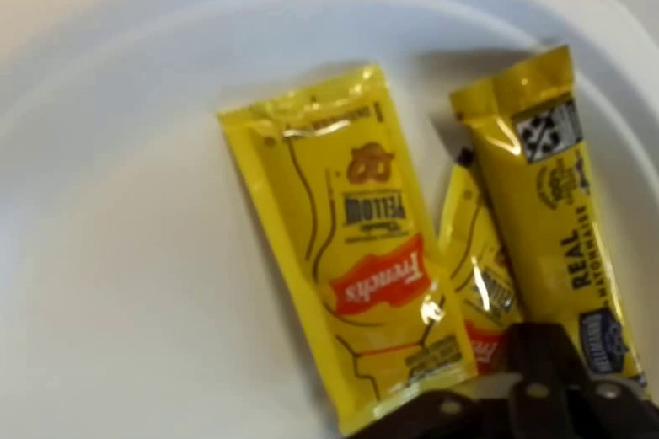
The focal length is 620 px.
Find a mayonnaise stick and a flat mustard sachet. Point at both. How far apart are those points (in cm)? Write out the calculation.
Mayonnaise stick: pixel (551, 209), depth ≈ 15.6 cm
Flat mustard sachet: pixel (349, 243), depth ≈ 14.4 cm
Offset in the image plane ≈ 5.1 cm
Depth offset = 15.6 - 14.4 = 1.2 cm
Straight-line distance = √(offset in the image plane² + depth offset²) = √(5.1² + 1.2²) = 5.2 cm
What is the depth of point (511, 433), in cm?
10.7
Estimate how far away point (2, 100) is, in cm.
11.7
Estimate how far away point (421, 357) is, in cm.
15.5
